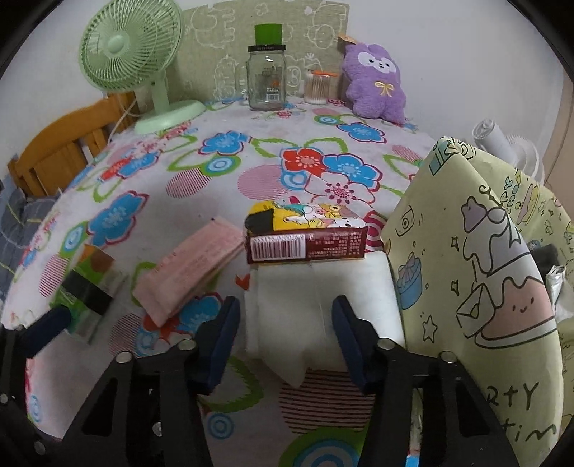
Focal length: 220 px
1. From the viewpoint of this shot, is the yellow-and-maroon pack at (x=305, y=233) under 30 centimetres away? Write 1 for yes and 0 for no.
1
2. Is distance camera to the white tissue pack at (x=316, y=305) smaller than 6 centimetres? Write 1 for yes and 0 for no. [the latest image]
0
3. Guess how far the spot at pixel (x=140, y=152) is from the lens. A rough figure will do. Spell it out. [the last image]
Twenty-nine centimetres
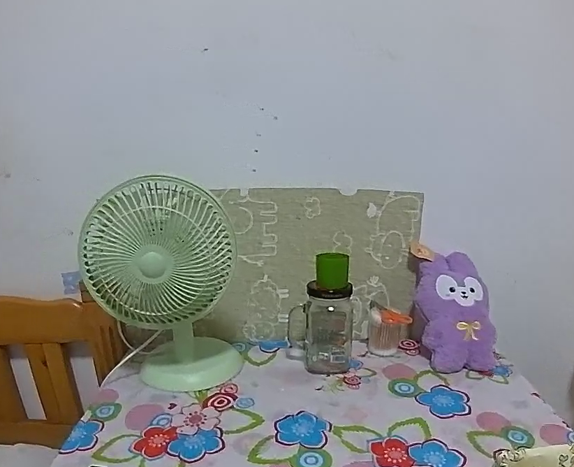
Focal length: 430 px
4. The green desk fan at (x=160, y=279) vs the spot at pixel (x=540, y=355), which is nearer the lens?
The green desk fan at (x=160, y=279)
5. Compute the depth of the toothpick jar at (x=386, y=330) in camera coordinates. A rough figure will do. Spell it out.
Seventy-one centimetres
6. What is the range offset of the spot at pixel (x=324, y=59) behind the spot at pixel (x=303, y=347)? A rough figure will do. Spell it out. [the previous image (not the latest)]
Twenty-eight centimetres
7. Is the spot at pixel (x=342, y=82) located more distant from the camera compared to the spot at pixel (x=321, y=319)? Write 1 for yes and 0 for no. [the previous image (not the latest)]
1
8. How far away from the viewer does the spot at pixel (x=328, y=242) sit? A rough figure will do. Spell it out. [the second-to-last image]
Twelve centimetres
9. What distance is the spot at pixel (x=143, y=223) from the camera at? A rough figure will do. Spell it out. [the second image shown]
Fifty-two centimetres
